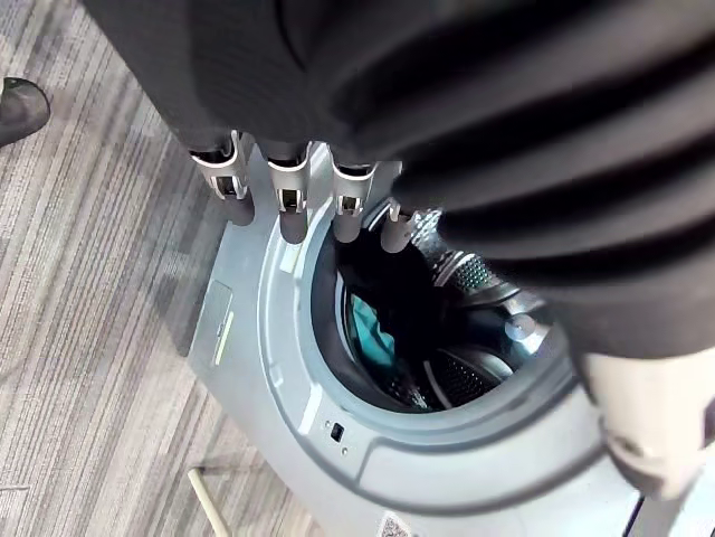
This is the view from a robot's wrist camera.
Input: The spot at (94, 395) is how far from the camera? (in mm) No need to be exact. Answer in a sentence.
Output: From the lens, the spot at (94, 395) is about 575 mm away.
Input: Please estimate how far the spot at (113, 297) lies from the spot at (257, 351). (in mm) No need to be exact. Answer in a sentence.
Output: The distance separating the spot at (113, 297) and the spot at (257, 351) is roughly 281 mm.
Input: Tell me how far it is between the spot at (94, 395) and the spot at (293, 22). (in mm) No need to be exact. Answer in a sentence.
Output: A straight line from the spot at (94, 395) to the spot at (293, 22) would be 728 mm long.
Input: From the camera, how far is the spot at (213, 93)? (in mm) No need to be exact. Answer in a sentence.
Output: The spot at (213, 93) lies at roughly 74 mm from the camera.
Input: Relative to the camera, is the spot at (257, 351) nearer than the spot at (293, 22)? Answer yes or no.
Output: no
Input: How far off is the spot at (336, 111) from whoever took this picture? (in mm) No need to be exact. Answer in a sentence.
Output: From the lens, the spot at (336, 111) is about 67 mm away.
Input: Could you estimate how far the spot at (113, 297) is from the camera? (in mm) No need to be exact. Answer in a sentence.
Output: Measured from the camera, the spot at (113, 297) is 553 mm away.
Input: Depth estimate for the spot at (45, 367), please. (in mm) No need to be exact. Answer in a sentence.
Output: Seen from the camera, the spot at (45, 367) lies at a depth of 523 mm.
